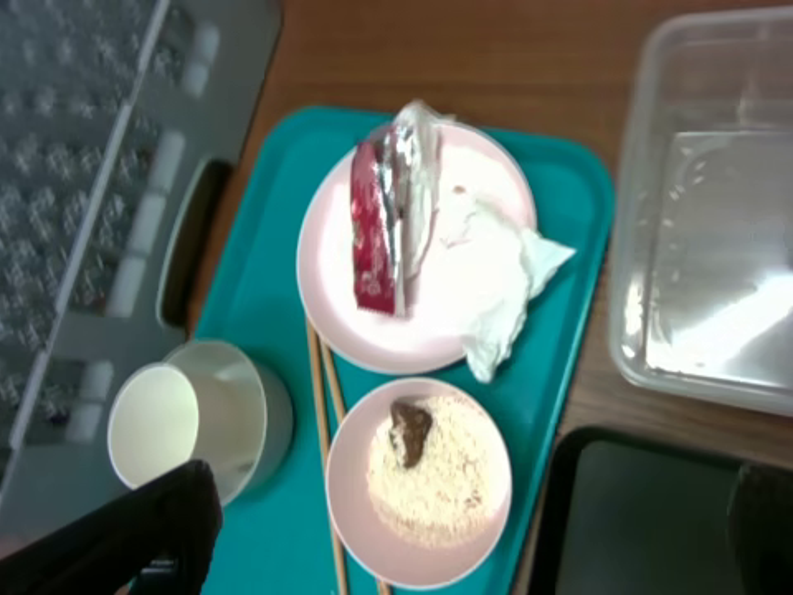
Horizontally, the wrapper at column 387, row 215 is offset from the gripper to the left.
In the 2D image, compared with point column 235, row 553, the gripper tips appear higher.
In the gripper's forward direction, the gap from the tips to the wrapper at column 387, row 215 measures 28 cm.
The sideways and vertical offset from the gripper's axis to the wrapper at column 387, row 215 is 6 cm to the left and 3 cm down.
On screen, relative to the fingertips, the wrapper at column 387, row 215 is higher.
